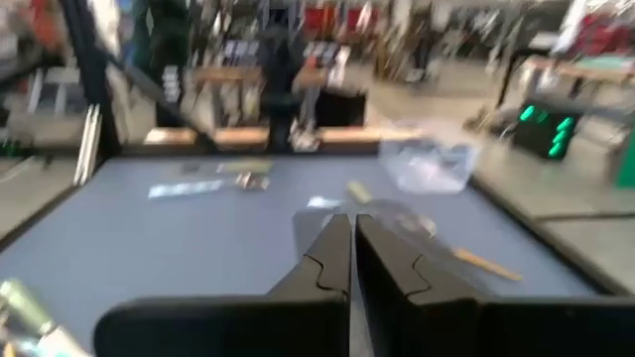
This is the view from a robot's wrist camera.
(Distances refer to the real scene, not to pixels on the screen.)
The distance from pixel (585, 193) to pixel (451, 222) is 111 in.
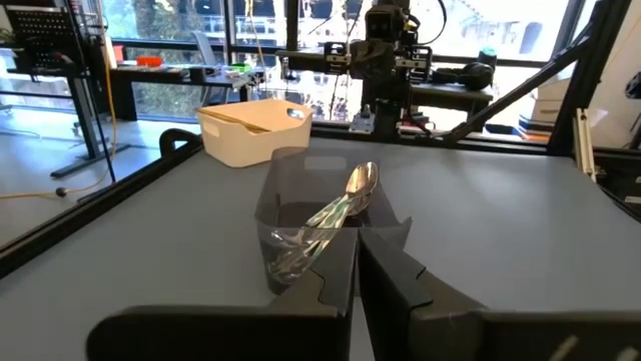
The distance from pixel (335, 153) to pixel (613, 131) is 147 in.
